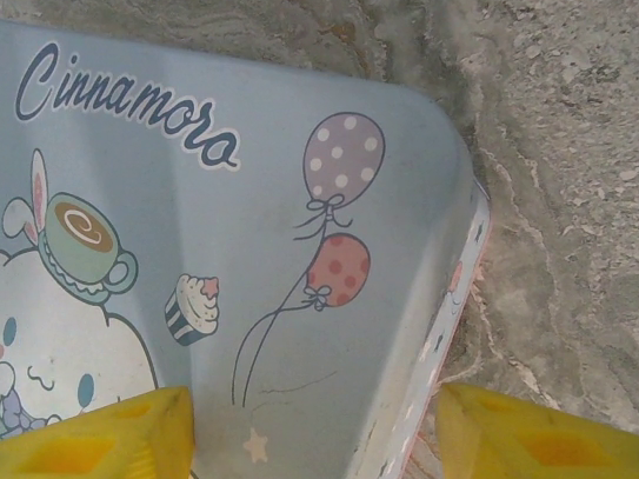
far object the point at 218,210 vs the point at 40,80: The point at 40,80
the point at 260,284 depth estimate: 8.7 centimetres
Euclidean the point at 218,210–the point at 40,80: 7.3 centimetres
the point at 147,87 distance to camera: 10.4 centimetres
